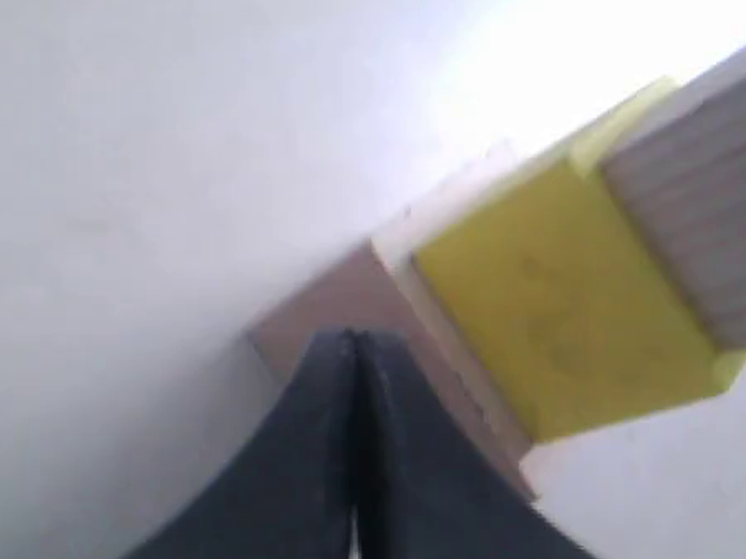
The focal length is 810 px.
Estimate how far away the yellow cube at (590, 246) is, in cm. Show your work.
Actual span ≈ 6.1 cm
Endpoints: (537, 163), (691, 400)
Span in the image = √((691 - 537)² + (400 - 163)²) = 283 px
Distance from the camera = focal length × actual span / span in the image = 810 × 6.1 / 283 = 17.5 cm
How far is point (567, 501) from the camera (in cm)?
31.5
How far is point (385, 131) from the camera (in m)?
0.345
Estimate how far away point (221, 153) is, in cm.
29.6
